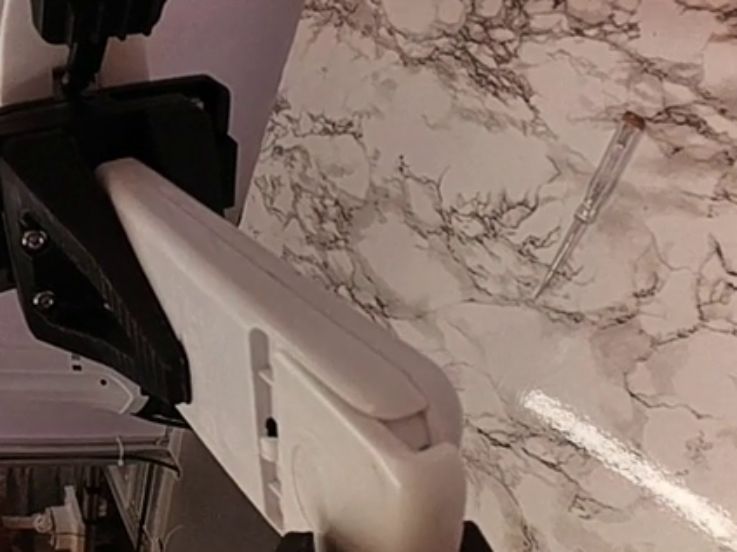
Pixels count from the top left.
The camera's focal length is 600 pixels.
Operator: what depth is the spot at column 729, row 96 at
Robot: 11.2 inches or so.
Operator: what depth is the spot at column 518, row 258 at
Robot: 15.6 inches or so.
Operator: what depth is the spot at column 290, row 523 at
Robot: 4.2 inches or so.
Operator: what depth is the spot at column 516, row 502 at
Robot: 14.9 inches or so.
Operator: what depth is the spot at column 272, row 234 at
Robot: 25.7 inches or so.
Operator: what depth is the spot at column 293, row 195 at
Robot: 24.5 inches or so.
